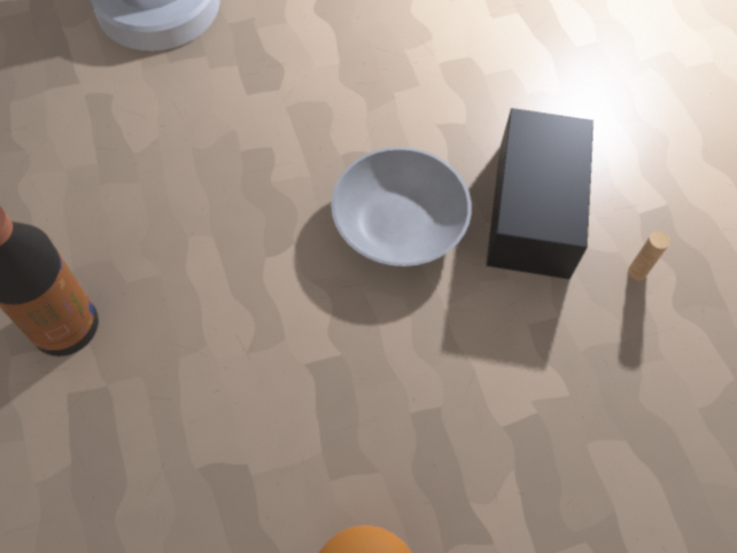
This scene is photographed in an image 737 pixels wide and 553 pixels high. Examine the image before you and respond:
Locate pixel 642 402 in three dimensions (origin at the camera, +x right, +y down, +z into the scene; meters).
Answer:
(0.224, 0.103, 0.670)

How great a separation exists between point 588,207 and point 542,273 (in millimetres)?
72

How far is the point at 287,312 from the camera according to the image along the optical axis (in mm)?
699

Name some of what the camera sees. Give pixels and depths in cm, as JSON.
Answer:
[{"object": "bowl", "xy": [401, 207], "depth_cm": 74.6}, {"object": "box", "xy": [542, 194], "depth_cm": 69.0}, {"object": "bottle", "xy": [29, 280], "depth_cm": 56.7}, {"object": "cylinder", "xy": [649, 255], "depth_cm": 68.3}]

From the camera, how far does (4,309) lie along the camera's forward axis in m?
0.596

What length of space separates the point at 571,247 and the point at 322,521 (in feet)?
0.979

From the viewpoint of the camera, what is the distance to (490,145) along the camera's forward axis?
0.785 meters

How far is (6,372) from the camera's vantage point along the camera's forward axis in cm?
66.8

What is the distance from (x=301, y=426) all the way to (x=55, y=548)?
20.8 cm

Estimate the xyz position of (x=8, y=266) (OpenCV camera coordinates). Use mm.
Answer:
(-252, -7, 554)

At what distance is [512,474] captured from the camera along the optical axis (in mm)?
641

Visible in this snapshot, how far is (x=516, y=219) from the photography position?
0.678m

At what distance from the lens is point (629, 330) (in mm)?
699

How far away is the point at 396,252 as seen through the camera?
722mm
